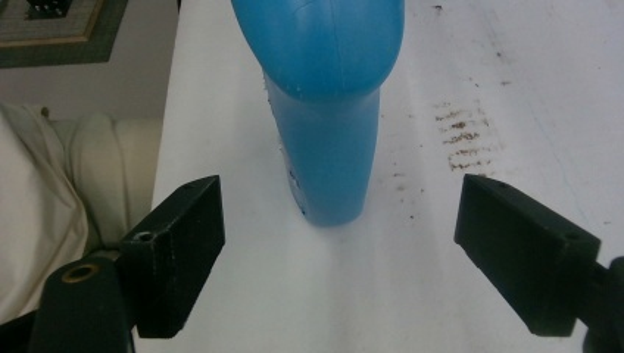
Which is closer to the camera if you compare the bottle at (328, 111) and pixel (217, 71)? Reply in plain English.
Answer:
Should be the bottle at (328, 111).
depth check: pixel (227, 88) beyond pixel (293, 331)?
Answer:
yes
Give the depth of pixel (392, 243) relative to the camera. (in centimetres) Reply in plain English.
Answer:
Close to 21.2 cm.
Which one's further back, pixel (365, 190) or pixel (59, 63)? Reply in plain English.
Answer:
Pixel (59, 63), it's more distant.
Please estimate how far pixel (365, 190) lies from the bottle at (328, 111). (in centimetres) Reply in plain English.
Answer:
7.7 cm
